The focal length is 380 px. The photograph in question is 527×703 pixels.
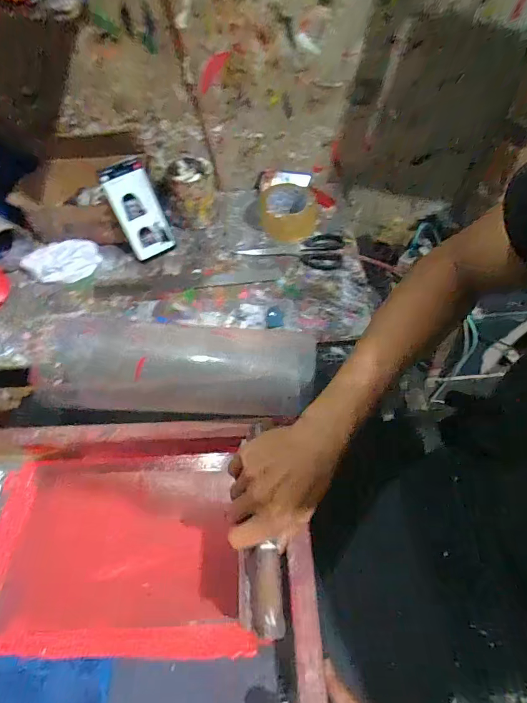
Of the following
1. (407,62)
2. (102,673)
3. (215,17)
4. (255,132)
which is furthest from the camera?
(255,132)

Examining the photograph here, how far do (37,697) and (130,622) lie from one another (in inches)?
3.98

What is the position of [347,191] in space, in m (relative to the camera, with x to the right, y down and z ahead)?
(0.184, -0.349, 0.830)

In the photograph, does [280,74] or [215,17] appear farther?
[280,74]

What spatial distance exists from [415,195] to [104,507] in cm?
84.9

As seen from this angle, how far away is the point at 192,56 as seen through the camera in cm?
60.3

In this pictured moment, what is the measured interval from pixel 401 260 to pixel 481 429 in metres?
0.35

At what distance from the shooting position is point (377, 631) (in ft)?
1.37

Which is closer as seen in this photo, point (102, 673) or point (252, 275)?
point (102, 673)

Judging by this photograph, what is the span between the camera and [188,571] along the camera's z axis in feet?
1.40

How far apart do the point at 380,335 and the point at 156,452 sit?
31.7 centimetres

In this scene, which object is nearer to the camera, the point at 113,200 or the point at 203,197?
the point at 113,200

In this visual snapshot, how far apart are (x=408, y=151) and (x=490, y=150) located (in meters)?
0.17

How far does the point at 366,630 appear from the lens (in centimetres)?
42.0

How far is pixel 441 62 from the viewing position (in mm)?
640

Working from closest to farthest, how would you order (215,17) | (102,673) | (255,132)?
(102,673), (215,17), (255,132)

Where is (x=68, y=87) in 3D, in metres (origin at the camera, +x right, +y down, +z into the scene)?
(-0.321, -0.435, 0.625)

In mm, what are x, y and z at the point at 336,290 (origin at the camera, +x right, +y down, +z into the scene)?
(121, -102, 630)

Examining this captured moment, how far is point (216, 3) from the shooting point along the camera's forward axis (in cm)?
54.5

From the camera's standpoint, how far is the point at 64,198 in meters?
0.77

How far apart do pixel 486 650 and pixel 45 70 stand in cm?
97.3

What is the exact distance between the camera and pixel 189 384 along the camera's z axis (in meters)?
0.48

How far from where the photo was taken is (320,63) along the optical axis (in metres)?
0.63
